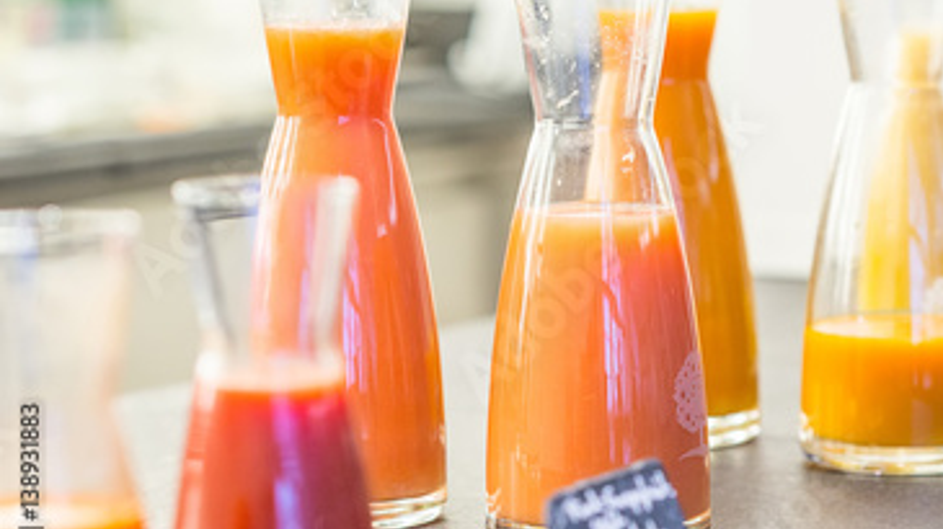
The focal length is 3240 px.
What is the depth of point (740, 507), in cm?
162.4
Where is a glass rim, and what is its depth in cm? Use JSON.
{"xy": [246, 192], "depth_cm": 123.0}
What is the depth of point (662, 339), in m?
1.492
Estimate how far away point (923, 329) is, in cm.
168.5
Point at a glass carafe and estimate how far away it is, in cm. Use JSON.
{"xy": [595, 264], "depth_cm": 148.2}
